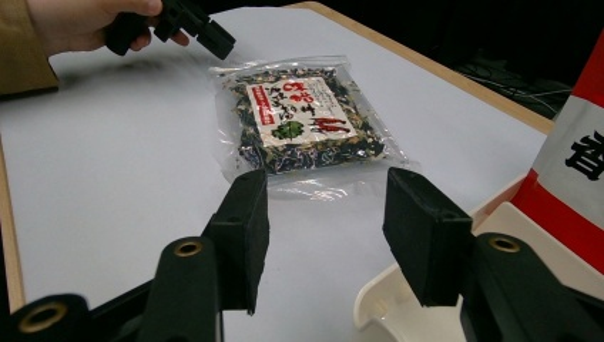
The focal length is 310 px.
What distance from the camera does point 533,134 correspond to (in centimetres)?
36.2

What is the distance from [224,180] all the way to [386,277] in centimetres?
17.5

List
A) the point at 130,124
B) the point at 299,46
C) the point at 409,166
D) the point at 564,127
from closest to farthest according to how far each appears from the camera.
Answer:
the point at 564,127 < the point at 409,166 < the point at 130,124 < the point at 299,46

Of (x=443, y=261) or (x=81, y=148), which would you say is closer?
(x=443, y=261)

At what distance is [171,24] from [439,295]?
39.4 centimetres

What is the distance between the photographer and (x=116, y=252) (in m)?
0.236

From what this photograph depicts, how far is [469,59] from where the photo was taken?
189.0cm

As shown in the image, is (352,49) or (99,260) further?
(352,49)

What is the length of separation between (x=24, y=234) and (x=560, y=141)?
401 millimetres

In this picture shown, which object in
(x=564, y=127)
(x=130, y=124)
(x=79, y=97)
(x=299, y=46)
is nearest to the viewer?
(x=564, y=127)

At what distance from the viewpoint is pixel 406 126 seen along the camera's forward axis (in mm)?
361

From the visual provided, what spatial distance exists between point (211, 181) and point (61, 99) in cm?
23.5

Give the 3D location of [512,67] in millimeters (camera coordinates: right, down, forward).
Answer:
(1257, -618, 1838)

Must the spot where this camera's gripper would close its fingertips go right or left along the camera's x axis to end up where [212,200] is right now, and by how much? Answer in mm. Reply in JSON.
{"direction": "left", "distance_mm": 88}

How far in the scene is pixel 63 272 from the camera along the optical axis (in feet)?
0.735

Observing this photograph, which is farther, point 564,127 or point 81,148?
point 81,148

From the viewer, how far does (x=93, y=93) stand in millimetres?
377

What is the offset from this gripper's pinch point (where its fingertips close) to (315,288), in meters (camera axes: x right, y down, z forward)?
(0.001, 0.079, 0.113)

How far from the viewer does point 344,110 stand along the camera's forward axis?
0.354 m

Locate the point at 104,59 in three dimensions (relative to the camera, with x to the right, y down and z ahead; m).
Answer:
(-0.278, -0.158, 0.434)

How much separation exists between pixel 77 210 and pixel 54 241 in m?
0.030

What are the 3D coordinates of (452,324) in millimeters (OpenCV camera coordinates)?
(102, 104, 208)

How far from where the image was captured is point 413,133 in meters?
0.352

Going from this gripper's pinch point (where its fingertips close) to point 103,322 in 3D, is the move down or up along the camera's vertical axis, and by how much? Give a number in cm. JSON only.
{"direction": "down", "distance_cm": 2.2}

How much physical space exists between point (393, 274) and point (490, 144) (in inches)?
9.61

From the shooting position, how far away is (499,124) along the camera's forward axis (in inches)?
14.69

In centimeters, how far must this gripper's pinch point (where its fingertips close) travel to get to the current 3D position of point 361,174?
18.1
